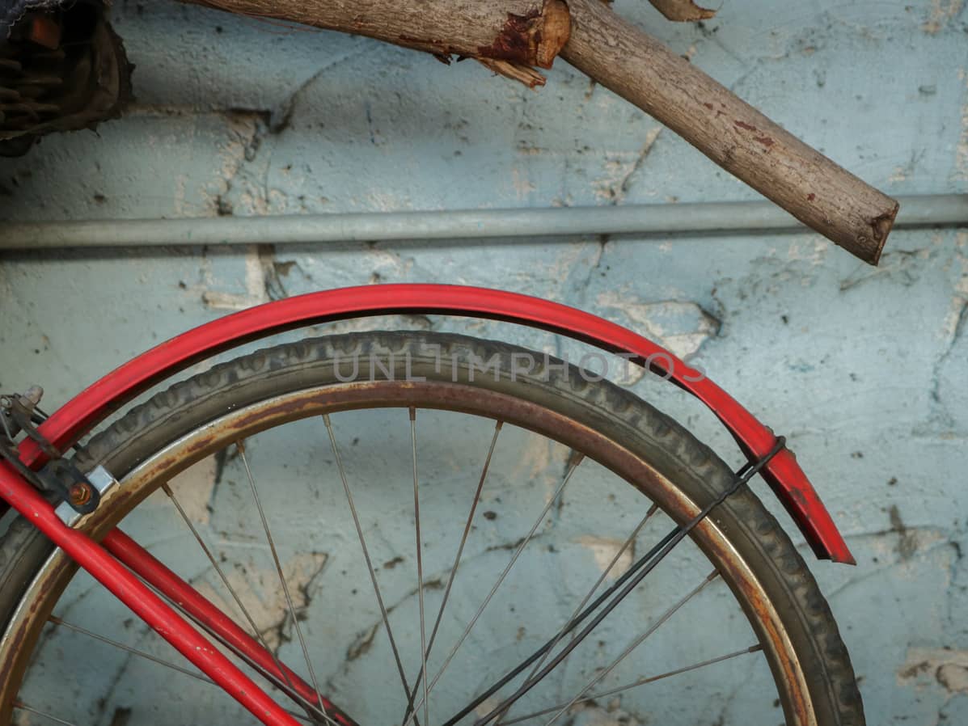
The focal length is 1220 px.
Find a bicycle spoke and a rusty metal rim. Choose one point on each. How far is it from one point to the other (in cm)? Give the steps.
Bicycle spoke: pixel (635, 685), depth ≈ 85.2 cm
Rusty metal rim: pixel (365, 400), depth ≈ 82.6 cm
Difference in the image plane ≈ 27.2 cm
Depth difference = 85.2 − 82.6 = 2.6 cm
Total distance = √(difference in the image plane² + depth difference²) = √(27.2² + 2.6²) = 27.3 cm
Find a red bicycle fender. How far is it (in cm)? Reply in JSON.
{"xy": [449, 304], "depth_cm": 83.9}
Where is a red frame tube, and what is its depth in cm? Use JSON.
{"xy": [210, 616], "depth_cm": 89.7}
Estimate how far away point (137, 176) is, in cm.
112.5
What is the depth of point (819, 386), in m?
1.114
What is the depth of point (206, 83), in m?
1.114
